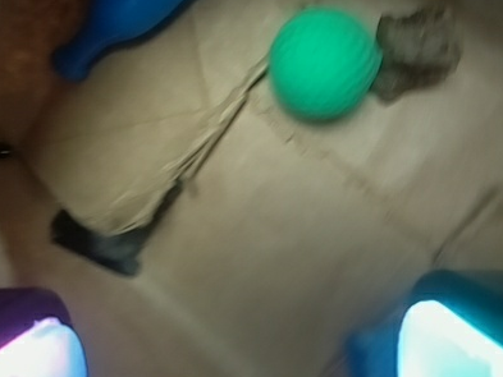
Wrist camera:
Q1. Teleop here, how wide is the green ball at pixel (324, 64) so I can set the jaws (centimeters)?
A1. Probably around 3.9 cm.

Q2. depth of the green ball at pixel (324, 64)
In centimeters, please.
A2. Somewhere near 14.2 cm.

